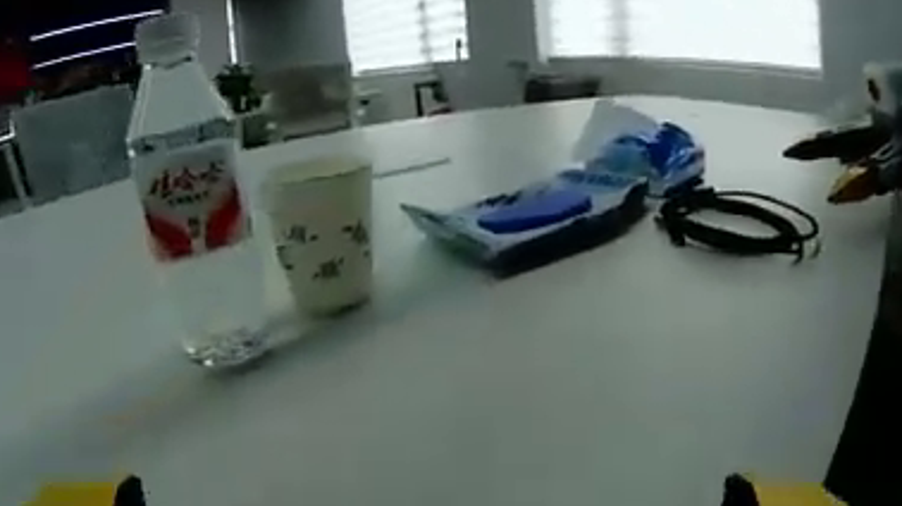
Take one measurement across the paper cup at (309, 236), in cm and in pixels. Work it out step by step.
True size: about 5.6 cm
Edges: (274, 237), (371, 235)
Apparent size = sqrt((371 - 274)^2 + (237 - 235)^2) = 97 px
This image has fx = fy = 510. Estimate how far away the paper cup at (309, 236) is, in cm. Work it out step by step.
Depth = focal length * true size / apparent size = 510 * 5.6 / 97 = 29.4 cm
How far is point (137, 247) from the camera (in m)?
0.458
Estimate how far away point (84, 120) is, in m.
1.204
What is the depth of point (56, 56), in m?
4.354
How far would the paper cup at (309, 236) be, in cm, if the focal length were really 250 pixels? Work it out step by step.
Depth = focal length * true size / apparent size = 250 * 5.6 / 97 = 14.4 cm
